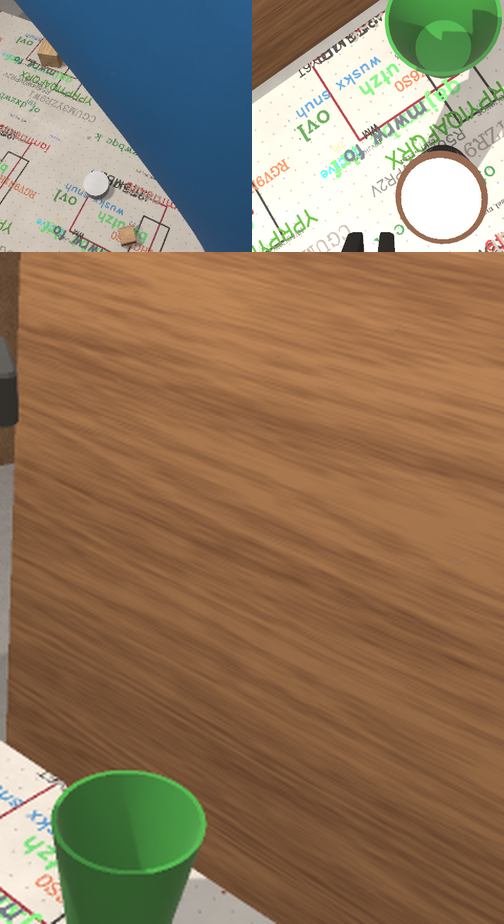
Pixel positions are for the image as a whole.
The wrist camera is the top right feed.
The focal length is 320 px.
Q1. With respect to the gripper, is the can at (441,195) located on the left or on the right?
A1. Right.

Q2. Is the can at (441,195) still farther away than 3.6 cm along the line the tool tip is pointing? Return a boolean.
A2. True

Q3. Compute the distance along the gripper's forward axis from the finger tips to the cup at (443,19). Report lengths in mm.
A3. 257 mm.

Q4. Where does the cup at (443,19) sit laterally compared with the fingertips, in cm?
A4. 4.8 cm right.

